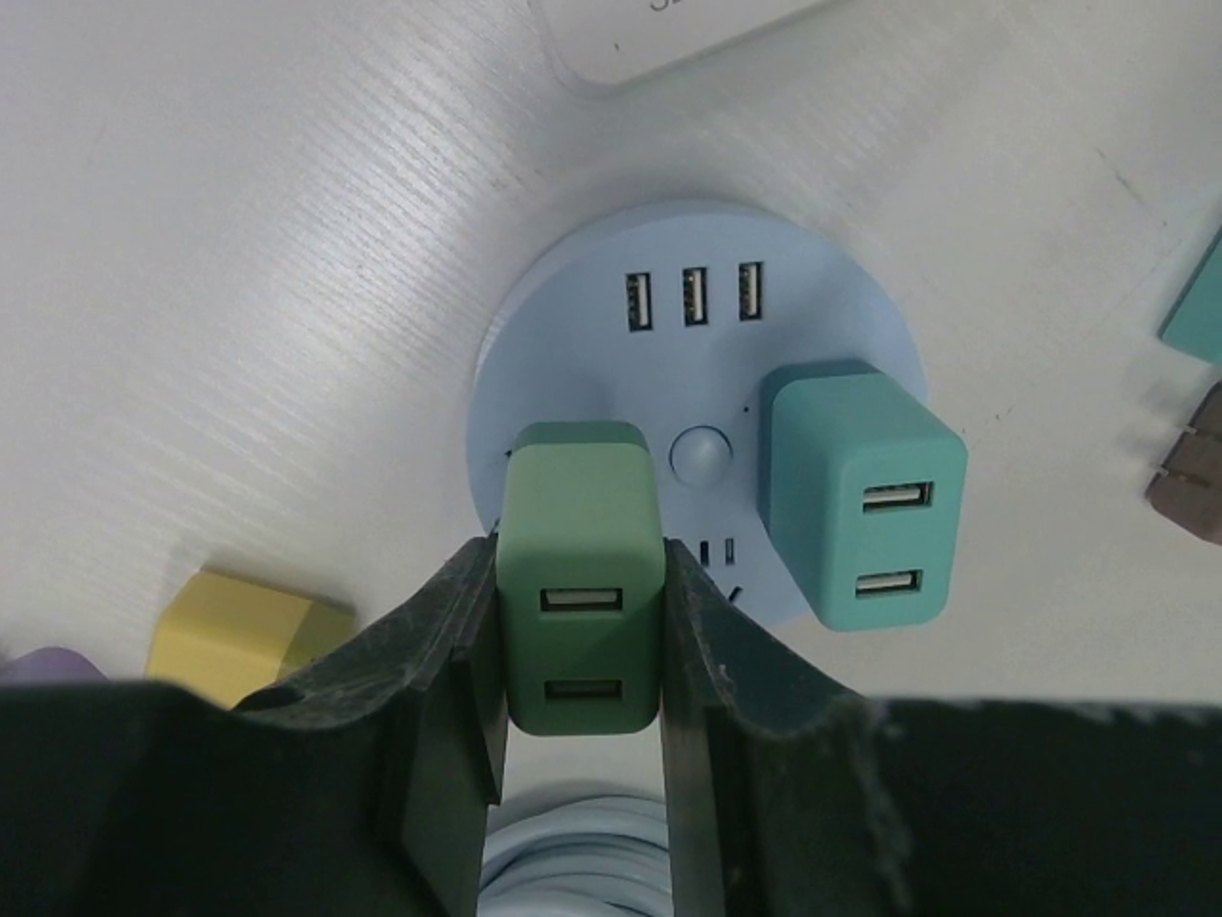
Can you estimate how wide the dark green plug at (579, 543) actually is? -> 2.5 centimetres.
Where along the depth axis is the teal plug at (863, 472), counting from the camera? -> 12.5 centimetres.
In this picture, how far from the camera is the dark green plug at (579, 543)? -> 11.0 centimetres.
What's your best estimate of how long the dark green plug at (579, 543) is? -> 5.6 centimetres.
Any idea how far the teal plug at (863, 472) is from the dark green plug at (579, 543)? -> 5.1 centimetres.
